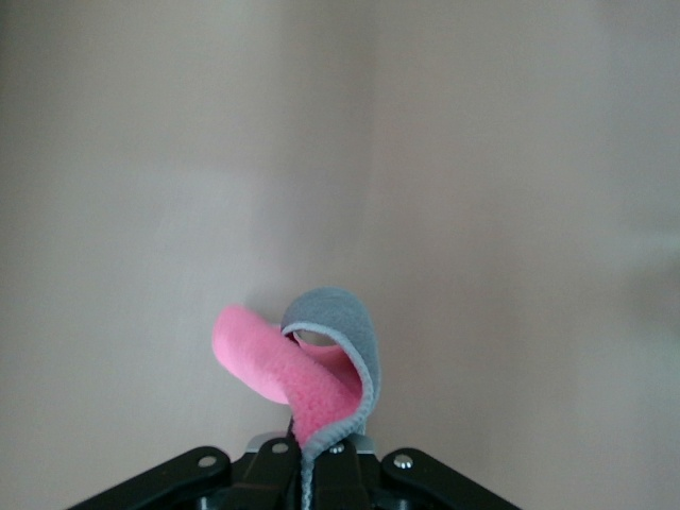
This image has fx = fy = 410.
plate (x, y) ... not visible
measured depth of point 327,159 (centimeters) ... 48.4
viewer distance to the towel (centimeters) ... 17.7
